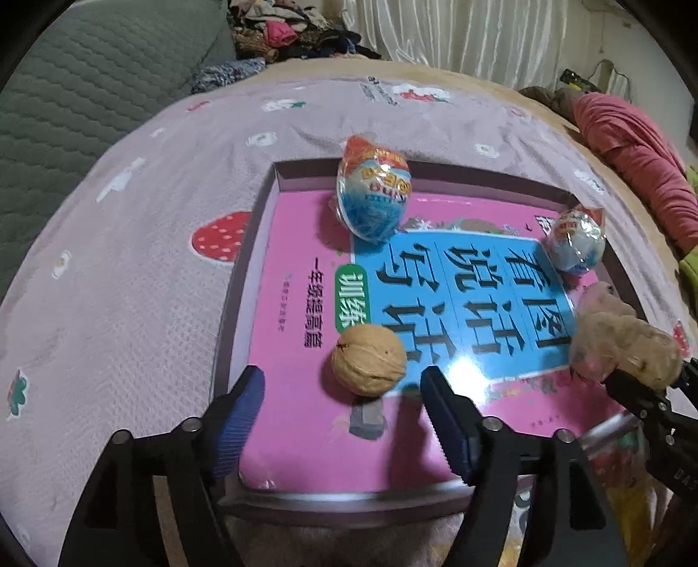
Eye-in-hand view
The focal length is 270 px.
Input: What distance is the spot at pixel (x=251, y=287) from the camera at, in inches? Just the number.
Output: 5.8
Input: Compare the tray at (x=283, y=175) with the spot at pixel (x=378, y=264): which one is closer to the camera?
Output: spot at pixel (x=378, y=264)
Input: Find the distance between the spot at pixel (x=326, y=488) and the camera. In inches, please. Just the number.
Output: 4.0
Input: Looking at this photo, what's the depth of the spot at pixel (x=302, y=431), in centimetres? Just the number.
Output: 11.6
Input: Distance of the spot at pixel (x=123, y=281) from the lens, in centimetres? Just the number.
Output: 15.8
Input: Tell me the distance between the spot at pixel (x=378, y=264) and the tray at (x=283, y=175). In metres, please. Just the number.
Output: 0.109
